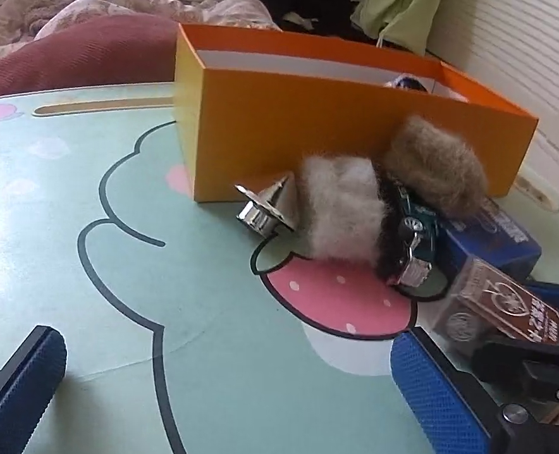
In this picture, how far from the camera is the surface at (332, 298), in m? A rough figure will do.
0.16 m
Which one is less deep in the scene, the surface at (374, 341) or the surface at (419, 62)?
The surface at (374, 341)
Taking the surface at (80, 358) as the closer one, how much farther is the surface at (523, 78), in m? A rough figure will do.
0.67 m
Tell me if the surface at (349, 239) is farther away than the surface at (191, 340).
Yep
